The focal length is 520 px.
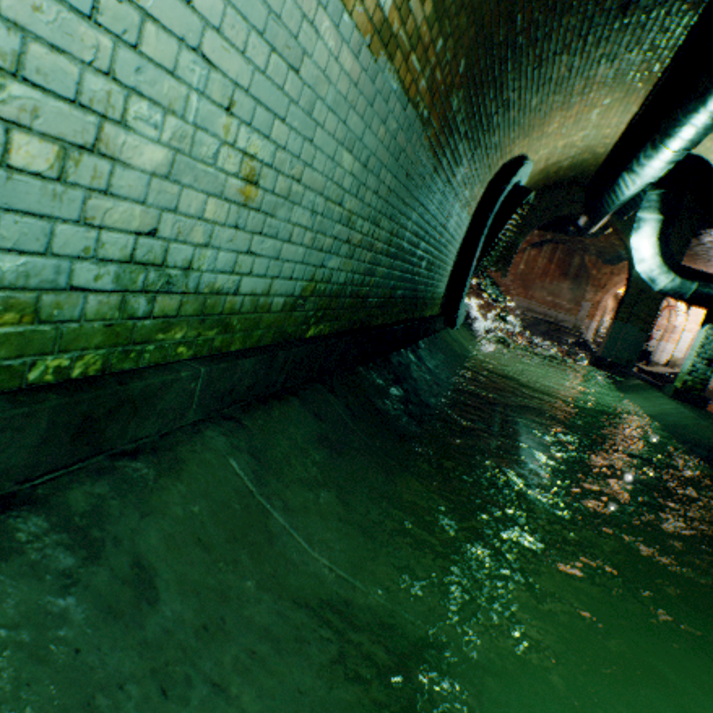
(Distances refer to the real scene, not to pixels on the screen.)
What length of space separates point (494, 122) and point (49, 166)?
6.30m

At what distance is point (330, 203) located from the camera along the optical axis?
2.92 meters

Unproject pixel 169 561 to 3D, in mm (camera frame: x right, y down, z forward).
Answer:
(-547, 598, 1480)

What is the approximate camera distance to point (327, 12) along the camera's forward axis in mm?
2142

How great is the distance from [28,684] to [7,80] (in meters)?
1.24

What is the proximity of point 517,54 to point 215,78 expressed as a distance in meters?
4.78

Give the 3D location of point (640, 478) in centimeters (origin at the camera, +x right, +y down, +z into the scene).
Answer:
(295, 127, 554)

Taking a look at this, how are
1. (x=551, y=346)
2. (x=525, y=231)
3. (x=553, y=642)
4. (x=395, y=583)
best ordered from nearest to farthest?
(x=395, y=583)
(x=553, y=642)
(x=525, y=231)
(x=551, y=346)

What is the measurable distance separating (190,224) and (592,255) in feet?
94.8

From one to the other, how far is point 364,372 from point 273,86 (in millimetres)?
2458

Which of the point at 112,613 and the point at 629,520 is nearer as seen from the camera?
the point at 112,613

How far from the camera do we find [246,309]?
95.1 inches

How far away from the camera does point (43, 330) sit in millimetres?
1361

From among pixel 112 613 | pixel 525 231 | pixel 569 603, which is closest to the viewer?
pixel 112 613

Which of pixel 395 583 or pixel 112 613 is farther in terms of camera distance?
pixel 395 583

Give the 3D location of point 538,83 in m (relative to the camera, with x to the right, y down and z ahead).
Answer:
(2.25, -3.39, 6.66)

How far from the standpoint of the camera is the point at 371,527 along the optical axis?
2345 mm

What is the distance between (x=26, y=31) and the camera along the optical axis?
1.06 metres

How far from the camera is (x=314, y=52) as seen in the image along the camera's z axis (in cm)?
216

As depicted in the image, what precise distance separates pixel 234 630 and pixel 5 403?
0.87 meters

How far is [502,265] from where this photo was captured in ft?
51.4

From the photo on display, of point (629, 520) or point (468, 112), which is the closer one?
point (629, 520)

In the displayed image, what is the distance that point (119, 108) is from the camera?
135cm
